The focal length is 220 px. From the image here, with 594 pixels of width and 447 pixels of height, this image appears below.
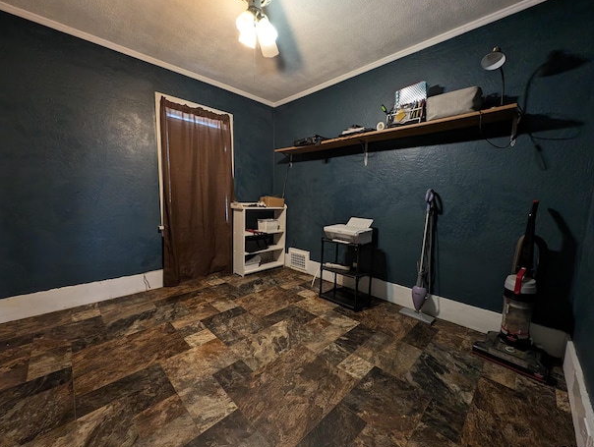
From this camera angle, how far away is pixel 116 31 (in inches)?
81.5

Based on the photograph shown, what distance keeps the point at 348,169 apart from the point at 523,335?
2105 mm

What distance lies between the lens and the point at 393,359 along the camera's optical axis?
1552mm

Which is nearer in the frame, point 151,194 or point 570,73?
point 570,73

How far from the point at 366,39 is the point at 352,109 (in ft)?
2.28

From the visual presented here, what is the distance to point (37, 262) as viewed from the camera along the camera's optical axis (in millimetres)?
2026

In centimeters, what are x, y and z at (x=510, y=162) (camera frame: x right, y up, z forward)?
(168, 48, 177)

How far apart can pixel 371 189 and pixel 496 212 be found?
43.9 inches

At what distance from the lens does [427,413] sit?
3.80 ft

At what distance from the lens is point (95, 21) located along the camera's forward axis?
1941 millimetres

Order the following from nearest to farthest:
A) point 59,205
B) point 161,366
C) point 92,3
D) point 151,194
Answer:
1. point 161,366
2. point 92,3
3. point 59,205
4. point 151,194

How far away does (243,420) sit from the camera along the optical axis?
1.10 meters

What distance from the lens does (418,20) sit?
185cm

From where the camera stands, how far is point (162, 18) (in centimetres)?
189

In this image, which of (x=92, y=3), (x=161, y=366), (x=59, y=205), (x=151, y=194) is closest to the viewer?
(x=161, y=366)

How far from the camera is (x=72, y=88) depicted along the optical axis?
209cm

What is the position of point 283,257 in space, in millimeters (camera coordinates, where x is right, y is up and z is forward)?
(-210, -551, 3580)

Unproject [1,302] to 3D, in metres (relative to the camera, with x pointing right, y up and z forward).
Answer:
(-2.48, -0.66, 1.89)

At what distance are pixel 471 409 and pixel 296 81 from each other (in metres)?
3.41

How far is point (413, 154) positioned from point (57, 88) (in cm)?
337

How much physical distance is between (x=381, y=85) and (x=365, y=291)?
7.59 feet

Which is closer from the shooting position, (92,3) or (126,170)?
(92,3)
